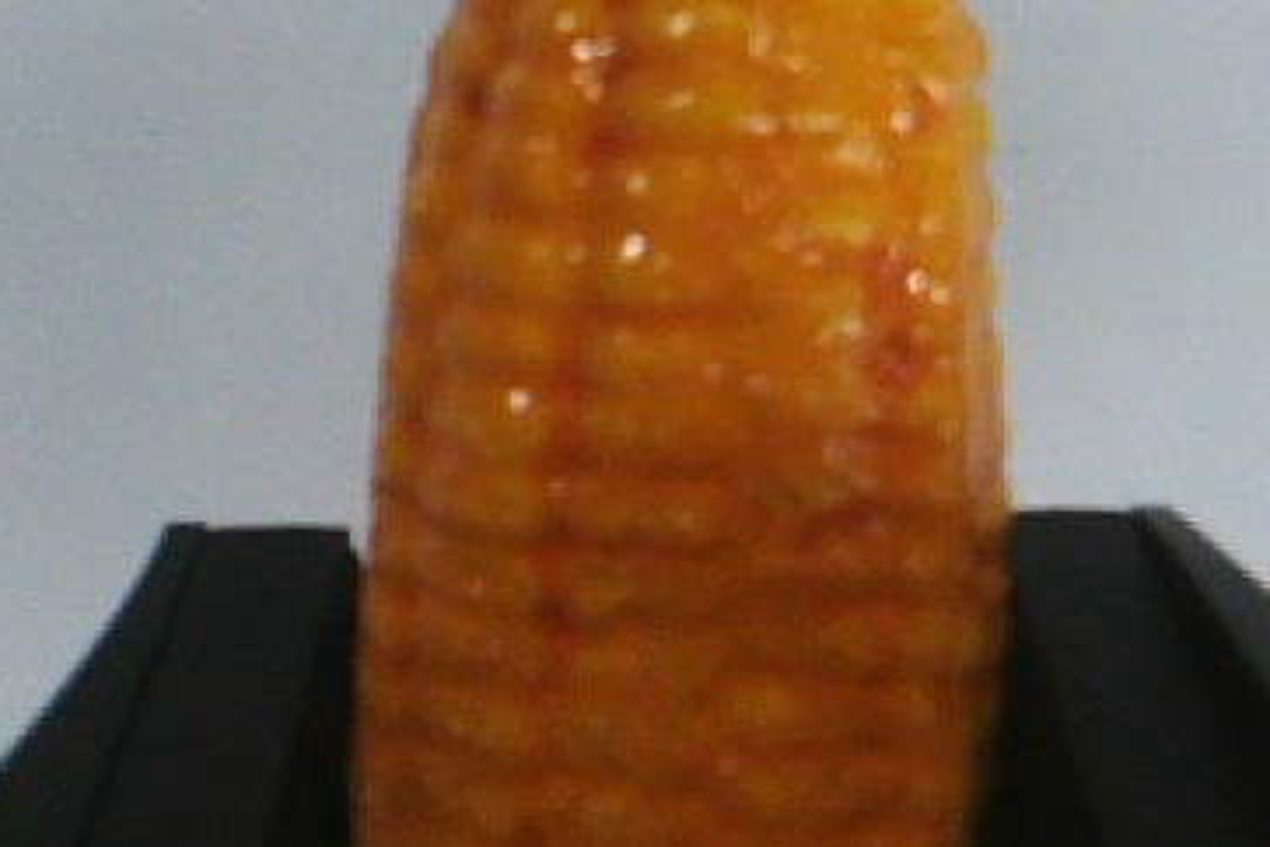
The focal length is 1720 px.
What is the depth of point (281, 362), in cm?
22.6
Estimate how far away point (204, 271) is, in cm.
22.7
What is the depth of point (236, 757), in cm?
8.7
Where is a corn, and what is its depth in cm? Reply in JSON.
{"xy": [680, 645], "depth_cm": 9.0}
